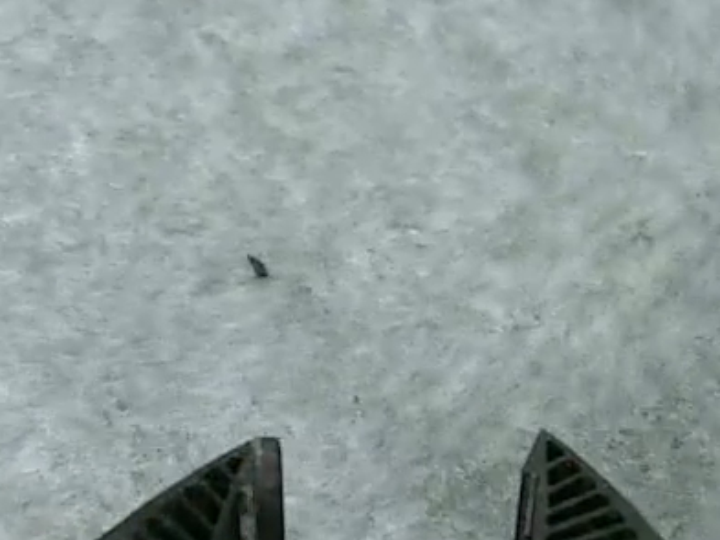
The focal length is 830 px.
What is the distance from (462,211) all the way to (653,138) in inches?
1.81

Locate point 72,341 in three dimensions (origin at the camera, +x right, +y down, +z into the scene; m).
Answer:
(-0.063, 0.016, 0.179)

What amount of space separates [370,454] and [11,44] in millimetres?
120

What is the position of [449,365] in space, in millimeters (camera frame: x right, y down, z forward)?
(20, 21, 188)

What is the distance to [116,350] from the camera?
18.0 centimetres

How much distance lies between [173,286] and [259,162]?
3.4 cm

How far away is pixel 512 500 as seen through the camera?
18.5cm

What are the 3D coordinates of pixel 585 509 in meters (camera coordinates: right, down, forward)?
(0.030, 0.032, 0.112)

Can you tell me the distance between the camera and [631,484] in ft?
0.618

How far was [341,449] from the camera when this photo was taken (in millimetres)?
182

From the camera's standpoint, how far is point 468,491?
184mm

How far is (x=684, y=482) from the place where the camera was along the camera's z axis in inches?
7.44

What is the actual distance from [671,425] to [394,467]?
63mm

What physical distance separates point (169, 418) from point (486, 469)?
7.1 centimetres

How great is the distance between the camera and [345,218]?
188 millimetres

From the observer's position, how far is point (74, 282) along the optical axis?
18.0cm

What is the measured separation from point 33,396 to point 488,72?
124 mm

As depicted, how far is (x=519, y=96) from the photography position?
19.3 centimetres
